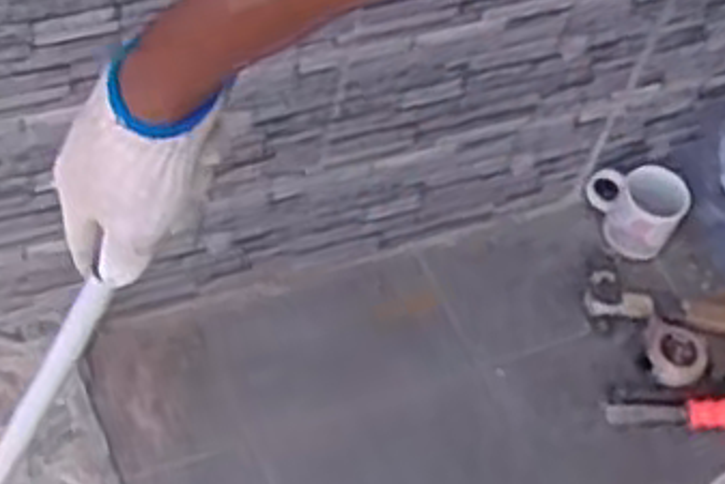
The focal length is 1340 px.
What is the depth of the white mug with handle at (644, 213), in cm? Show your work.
Endpoints: (585, 200), (692, 200)
Real size ≈ 13.4 cm
Apparent size = 692 - 585 = 107 px
Distance = focal length × real size / apparent size = 1340 × 13.4 / 107 = 167.8 cm
